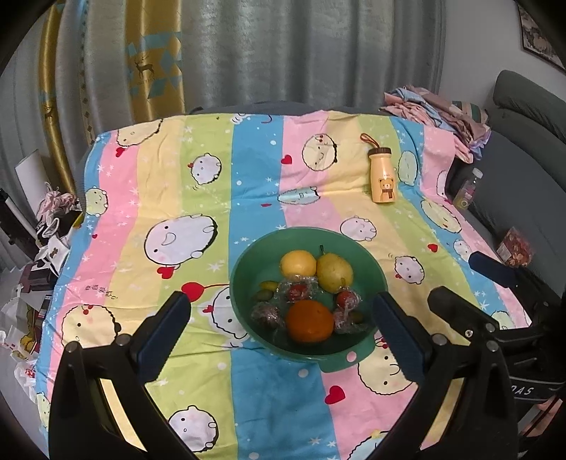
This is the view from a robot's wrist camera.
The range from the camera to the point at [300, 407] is 0.205 metres.
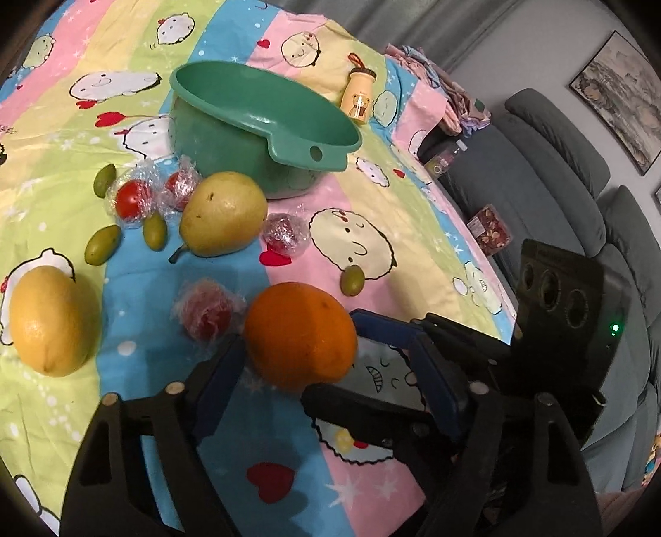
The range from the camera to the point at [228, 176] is 0.148 metres.
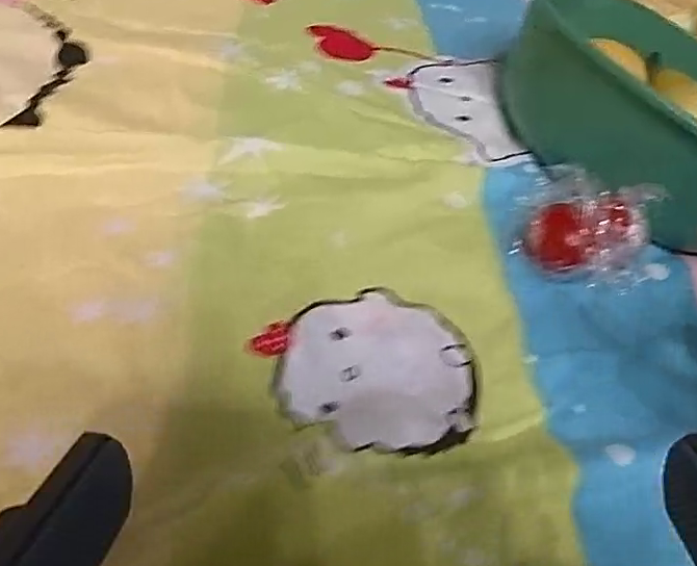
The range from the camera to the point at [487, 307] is 0.243 metres.
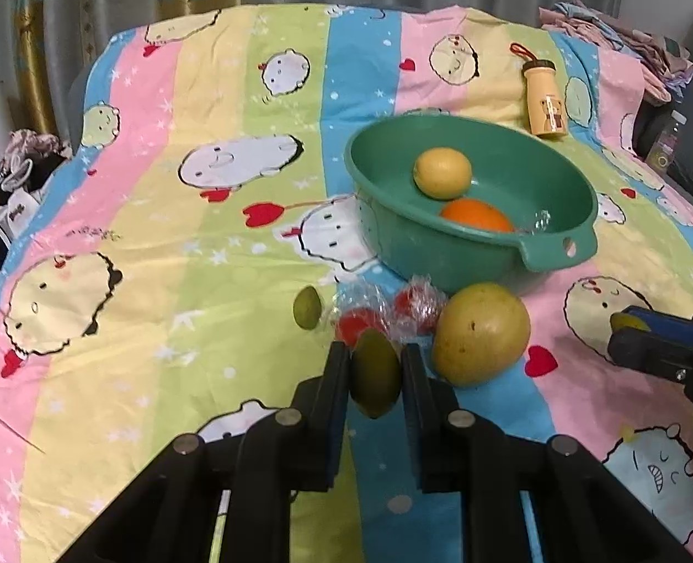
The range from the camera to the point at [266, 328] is 0.225 metres.
